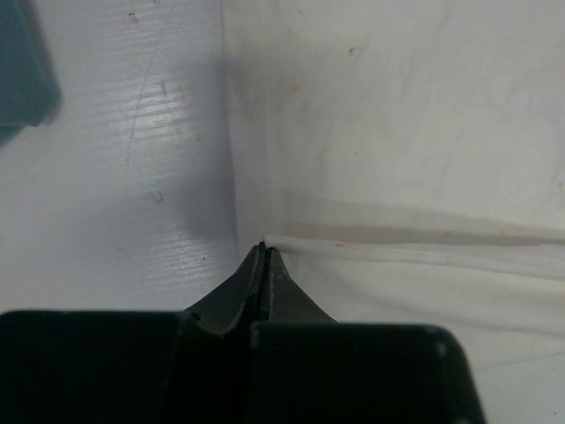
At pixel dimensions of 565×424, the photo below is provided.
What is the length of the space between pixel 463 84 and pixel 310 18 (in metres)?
0.090

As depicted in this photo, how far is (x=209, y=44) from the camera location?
0.157 metres

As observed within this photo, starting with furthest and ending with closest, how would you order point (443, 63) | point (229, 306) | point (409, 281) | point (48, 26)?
point (409, 281), point (443, 63), point (48, 26), point (229, 306)

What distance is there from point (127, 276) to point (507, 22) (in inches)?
9.48

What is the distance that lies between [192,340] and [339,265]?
0.566 ft

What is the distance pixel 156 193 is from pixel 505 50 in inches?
7.83

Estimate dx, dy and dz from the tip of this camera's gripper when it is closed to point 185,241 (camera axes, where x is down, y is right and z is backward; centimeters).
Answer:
(-0.3, -4.5, -3.4)

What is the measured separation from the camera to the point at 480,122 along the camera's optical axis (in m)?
0.194

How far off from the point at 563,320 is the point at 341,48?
0.803 feet

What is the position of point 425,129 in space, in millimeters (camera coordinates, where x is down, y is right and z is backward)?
(-47, 80, -189)

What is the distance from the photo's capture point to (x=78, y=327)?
0.033m

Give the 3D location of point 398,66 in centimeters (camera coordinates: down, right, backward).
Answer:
(-7.6, 6.0, -17.6)

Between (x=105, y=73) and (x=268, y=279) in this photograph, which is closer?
(x=268, y=279)

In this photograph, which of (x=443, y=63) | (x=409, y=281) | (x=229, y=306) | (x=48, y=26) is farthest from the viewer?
(x=409, y=281)

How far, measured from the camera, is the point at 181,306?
19.3cm

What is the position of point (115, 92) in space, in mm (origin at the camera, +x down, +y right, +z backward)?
(-55, -75, -155)

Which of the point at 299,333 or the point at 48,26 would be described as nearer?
the point at 299,333

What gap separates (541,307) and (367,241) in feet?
0.471

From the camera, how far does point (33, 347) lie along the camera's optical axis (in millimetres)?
32

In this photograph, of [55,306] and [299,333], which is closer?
[299,333]

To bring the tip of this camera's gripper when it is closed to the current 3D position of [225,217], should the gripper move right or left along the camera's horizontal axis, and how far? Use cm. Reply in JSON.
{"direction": "left", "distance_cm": 2.3}

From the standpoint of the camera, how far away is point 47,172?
160 mm

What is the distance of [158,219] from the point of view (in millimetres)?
177

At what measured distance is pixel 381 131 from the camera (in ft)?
0.606

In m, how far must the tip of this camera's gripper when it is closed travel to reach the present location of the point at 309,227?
0.050

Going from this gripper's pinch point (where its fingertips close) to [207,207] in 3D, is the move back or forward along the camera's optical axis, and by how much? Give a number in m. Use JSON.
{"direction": "forward", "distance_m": 0.030}

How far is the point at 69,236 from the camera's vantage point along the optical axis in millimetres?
171
